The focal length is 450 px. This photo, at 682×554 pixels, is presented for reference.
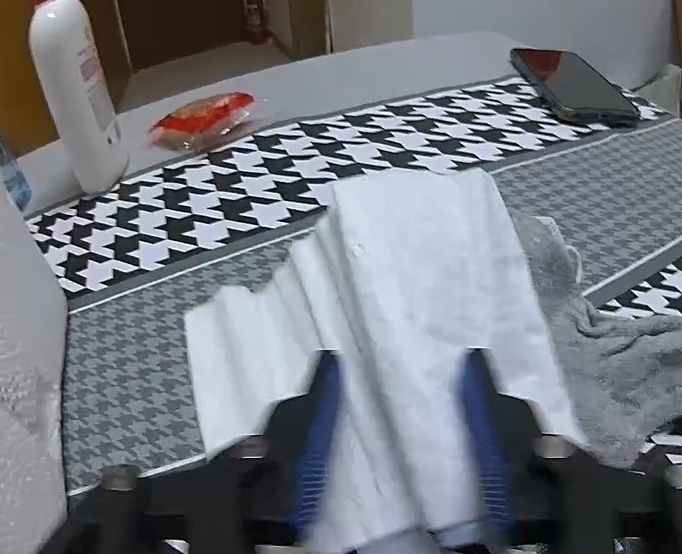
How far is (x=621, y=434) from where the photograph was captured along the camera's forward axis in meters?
0.124

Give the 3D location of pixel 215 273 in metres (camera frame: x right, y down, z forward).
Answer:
(-0.064, -0.001, 0.223)

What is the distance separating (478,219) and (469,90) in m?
0.255

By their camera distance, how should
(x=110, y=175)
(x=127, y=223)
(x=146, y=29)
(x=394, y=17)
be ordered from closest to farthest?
1. (x=127, y=223)
2. (x=110, y=175)
3. (x=394, y=17)
4. (x=146, y=29)

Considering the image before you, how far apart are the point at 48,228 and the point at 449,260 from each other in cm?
28.9

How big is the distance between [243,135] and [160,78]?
3.229m

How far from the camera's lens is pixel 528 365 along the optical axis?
0.405 feet

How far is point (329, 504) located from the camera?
0.121m

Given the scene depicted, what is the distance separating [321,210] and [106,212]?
156mm

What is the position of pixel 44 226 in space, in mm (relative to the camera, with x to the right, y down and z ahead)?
(-224, -33, 282)

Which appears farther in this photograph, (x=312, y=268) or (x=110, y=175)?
(x=110, y=175)

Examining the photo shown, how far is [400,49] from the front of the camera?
449mm

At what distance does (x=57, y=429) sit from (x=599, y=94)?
1.425 feet

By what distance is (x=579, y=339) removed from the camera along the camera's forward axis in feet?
0.497

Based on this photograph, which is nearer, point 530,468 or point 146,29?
point 530,468

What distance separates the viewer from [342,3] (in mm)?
1630

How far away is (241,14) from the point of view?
3.219 m

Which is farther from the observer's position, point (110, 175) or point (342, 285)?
point (110, 175)

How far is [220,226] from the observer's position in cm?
25.1

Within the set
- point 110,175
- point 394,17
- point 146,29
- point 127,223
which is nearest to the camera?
point 127,223

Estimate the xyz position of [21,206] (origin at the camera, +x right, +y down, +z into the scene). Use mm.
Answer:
(-274, -53, 307)

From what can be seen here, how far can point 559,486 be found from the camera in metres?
0.067

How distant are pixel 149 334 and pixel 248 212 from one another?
9.5 cm
